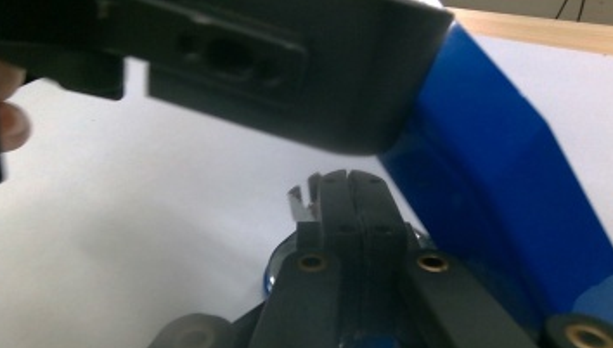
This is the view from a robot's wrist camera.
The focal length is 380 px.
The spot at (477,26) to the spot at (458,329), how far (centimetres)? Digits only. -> 34.6
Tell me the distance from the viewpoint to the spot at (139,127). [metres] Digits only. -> 0.259
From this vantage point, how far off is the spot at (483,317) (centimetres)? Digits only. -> 6.3
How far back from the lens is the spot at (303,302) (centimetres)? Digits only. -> 6.8
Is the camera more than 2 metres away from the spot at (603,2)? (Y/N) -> N
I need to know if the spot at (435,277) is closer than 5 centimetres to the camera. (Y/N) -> N
